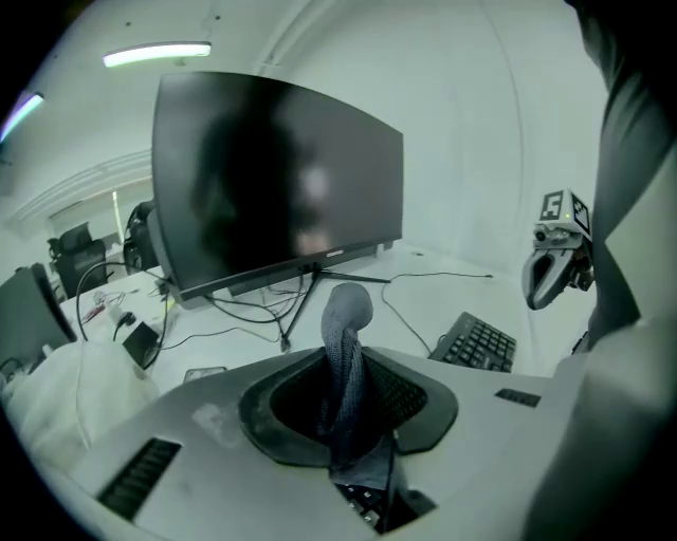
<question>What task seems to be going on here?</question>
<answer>Grippers seem to be in use around a desk with computer equipment, but the exact task isn't clear.</answer>
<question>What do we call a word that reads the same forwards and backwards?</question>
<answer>A word that reads the same in both directions is called a palindrome.</answer>
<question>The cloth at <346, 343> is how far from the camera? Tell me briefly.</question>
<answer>The cloth at <346, 343> appears at a camera distance of 10.1cm.</answer>
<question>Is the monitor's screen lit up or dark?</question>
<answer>Dark.</answer>
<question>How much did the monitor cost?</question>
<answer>The photo can't show that.</answer>
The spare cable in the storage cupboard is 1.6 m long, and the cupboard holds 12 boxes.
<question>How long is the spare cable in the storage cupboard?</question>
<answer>1.6 m.</answer>
